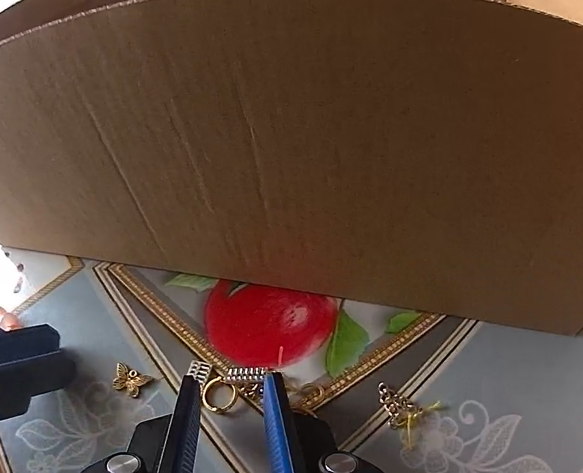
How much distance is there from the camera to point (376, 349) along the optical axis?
13.8cm

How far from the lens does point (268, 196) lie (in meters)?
0.117

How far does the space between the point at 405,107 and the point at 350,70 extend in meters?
0.014

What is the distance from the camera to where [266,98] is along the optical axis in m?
0.091

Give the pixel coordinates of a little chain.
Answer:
(400, 410)

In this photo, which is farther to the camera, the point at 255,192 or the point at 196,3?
the point at 255,192

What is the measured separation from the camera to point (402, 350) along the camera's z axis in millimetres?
137

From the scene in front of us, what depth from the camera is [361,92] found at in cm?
8.4

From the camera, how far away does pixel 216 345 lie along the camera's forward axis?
14.3 centimetres

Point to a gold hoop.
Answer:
[221, 395]

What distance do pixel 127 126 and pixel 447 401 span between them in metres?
0.134

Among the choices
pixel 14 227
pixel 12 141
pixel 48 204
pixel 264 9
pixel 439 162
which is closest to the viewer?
pixel 264 9

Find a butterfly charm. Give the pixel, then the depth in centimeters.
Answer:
(129,380), 13.4 centimeters

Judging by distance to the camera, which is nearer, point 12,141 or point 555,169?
point 555,169

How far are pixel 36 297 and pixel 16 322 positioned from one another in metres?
0.018

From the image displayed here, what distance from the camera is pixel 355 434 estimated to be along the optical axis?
11.7cm

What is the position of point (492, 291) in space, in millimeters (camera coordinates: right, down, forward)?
(70, 17, 126)

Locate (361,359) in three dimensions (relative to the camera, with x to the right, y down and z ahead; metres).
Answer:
(0.025, 0.043, 0.136)

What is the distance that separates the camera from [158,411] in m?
0.125

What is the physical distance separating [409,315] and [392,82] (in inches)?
3.69
